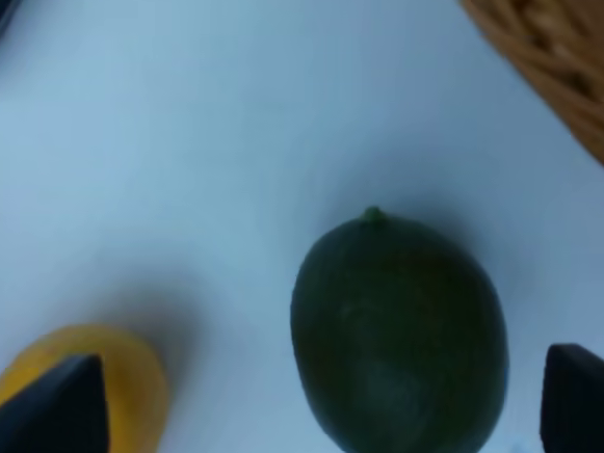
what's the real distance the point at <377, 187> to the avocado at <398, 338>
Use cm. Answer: 6.2cm
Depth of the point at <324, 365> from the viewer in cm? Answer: 15.4cm
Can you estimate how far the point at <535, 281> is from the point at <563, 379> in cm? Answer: 10.8cm
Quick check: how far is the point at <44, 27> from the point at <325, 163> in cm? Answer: 9.2cm
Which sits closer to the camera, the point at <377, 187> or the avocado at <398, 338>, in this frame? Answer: The avocado at <398, 338>
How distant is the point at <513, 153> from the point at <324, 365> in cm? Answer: 8.9cm
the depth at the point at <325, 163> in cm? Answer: 19.4cm
